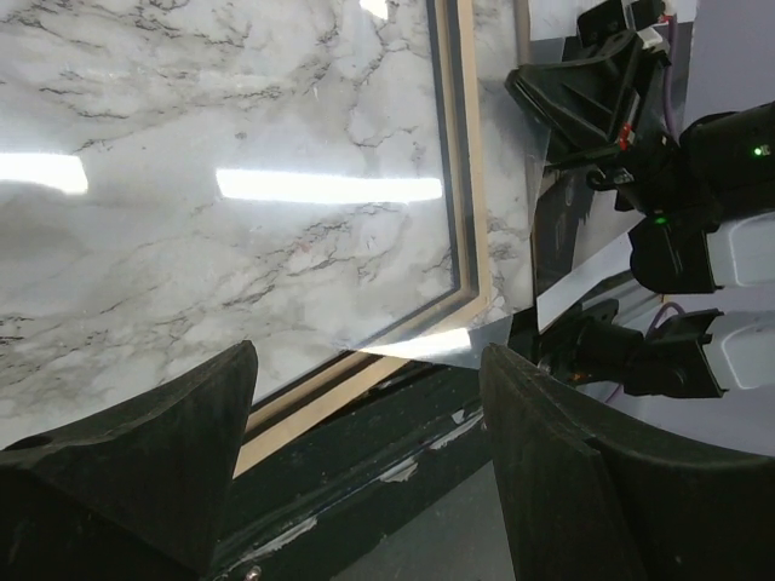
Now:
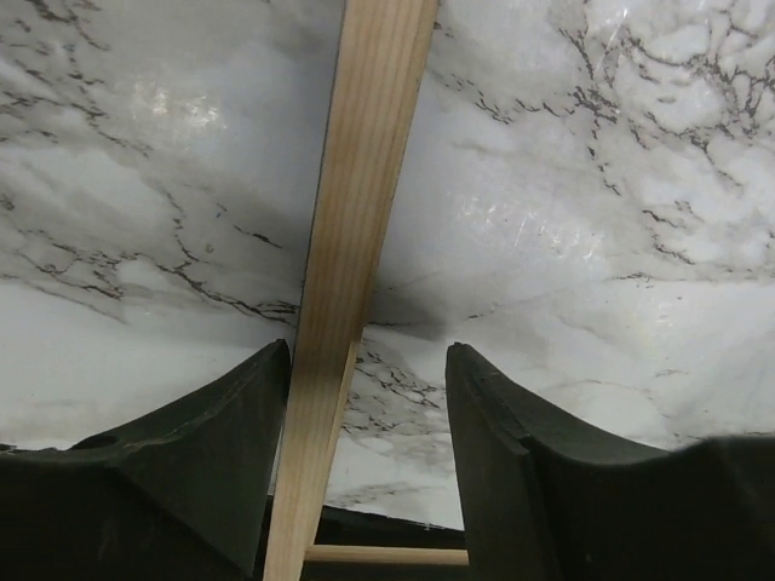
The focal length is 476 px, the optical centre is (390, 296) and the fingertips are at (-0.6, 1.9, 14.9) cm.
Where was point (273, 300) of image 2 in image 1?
out of view
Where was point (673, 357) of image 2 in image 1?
[190, 195]
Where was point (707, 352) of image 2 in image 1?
[211, 181]
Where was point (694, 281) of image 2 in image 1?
[142, 130]
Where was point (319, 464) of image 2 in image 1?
out of view
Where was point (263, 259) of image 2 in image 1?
out of view
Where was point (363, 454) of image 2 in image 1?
out of view
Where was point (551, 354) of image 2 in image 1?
[83, 238]
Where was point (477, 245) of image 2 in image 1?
out of view
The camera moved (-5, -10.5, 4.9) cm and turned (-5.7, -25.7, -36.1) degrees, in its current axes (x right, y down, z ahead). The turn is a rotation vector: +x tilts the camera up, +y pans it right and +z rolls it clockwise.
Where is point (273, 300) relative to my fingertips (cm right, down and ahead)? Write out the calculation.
In image 1: out of view, so can't triangulate
Depth by eye ≈ 14.6 cm
Right of the camera = (x − centre x) × depth / focal length = (273 − 390) × 14.6 / 476 = -3.6 cm
Down from the camera = (y − centre y) × depth / focal length = (300 − 296) × 14.6 / 476 = 0.1 cm
From the fingertips = (right, down, depth) − fingertips = (-3.6, 0.1, 14.6) − (-0.6, 1.9, 14.9) = (-3.0, -1.8, -0.3) cm
Between the fingers? maybe
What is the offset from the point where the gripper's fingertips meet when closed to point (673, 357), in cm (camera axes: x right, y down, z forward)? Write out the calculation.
In image 1: (190, 195)
Lens distortion: small
Without the rotation = (190, 195) rotated by (5.7, 25.7, 36.1) degrees = (508, 120)
Parallax in y = 120 − 357 = -237 px
Pixels from centre = 120 − 296 = -176 px
Depth = (focal length × move down − pixels from centre × move ahead) / parallax = (476 × (-10.5) − (-176) × 4.9) / (-237) = (-4998 − (-862.4)) / (-237) = -4135.6 / (-237) = 17.4 cm
Right of the camera = (x − centre x) × depth / focal length = (673 − 390) × 17.4 / 476 = 10.3 cm
Down from the camera = (y − centre y) × depth / focal length = (357 − 296) × 17.4 / 476 = 2.2 cm
From the fingertips = (right, down, depth) − fingertips = (10.3, 2.2, 17.4) − (-0.6, 1.9, 14.9) = (10.9, 0.3, 2.5) cm
Between the fingers? no
